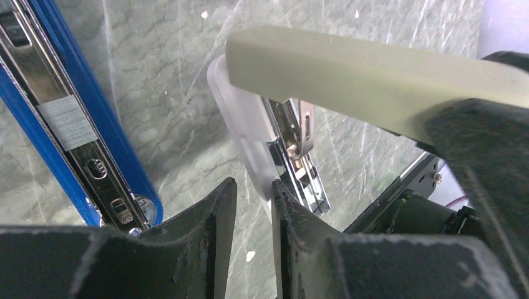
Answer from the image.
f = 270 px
Which is further off, the staples or the metal track? Tell me briefly.
Probably the metal track.
Could you tell me how long the staples is in the real world? (Unit: millimetres) Roughly is fine. Tell me briefly.
19 millimeters, roughly.
Can you tell how far the pale beige bar is from the camera? (Unit: millimetres) Roughly is fine. Tell me briefly.
About 74 millimeters from the camera.
